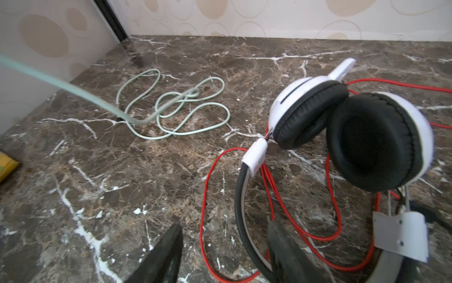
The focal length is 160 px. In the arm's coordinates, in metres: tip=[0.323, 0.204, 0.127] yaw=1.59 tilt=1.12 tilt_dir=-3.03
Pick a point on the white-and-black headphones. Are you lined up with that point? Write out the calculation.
White-and-black headphones: at (379, 131)
Spot straight below the gripper: (242, 248)
Error right in the picture ≈ 0.138 m
Error up in the picture ≈ 0.074 m
Picture right, in the arm's axes = (cos(yaw), sin(yaw)) = (cos(1.59), sin(1.59)) = (-0.019, 1.000)
Picture up, in the arm's axes = (-sin(yaw), cos(yaw)) = (-1.000, -0.019)
Move = error right · picture right + error up · picture up = 0.138 · (-0.019, 1.000) + 0.074 · (-1.000, -0.019) = (-0.077, 0.137) m
Target = tip + move = (0.323, 0.204) + (-0.077, 0.137) = (0.246, 0.341) m
Distance to move = √((-0.077)² + 0.137²) = 0.157 m
Lined up (within 0.02 m)? 0.157 ≥ 0.02, so no
